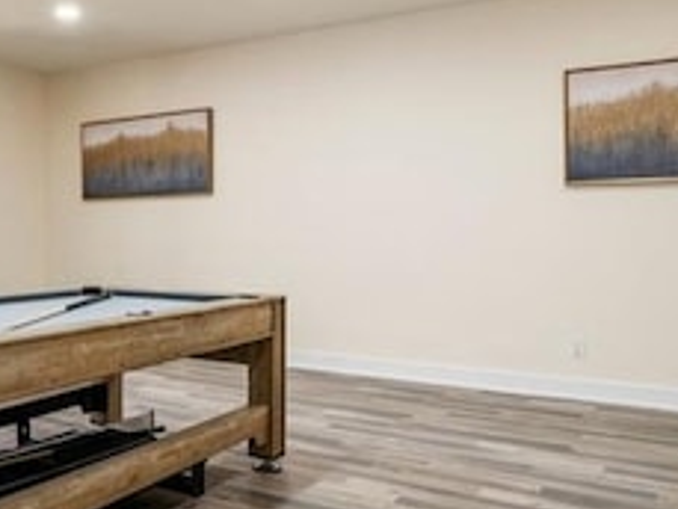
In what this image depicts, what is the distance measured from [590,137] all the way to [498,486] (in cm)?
250

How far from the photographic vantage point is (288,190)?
5675 millimetres

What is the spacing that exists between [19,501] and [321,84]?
4.23 meters

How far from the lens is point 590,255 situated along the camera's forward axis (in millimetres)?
4950

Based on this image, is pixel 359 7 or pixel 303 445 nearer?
pixel 303 445

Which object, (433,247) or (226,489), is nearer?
(226,489)

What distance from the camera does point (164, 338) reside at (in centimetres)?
252

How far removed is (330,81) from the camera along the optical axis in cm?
552

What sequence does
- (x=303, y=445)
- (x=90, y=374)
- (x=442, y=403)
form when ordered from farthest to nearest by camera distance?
(x=442, y=403)
(x=303, y=445)
(x=90, y=374)

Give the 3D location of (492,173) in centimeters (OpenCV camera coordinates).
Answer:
(91, -54, 513)

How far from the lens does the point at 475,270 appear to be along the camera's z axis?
204 inches

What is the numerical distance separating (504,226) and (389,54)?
1.43 m

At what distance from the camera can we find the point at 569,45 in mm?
4943

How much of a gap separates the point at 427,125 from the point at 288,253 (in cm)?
138

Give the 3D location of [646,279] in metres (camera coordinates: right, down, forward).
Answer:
(1.69, 0.14, 4.85)

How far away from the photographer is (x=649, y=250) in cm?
484

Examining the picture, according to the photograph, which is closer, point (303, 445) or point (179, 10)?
point (303, 445)

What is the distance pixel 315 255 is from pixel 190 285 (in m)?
1.17

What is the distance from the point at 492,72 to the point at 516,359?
1.87m

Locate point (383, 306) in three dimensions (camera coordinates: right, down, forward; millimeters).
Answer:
(237, 365, 5410)

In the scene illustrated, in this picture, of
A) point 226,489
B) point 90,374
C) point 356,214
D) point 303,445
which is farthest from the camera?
point 356,214

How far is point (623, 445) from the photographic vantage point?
13.0ft

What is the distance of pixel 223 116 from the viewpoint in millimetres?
5846
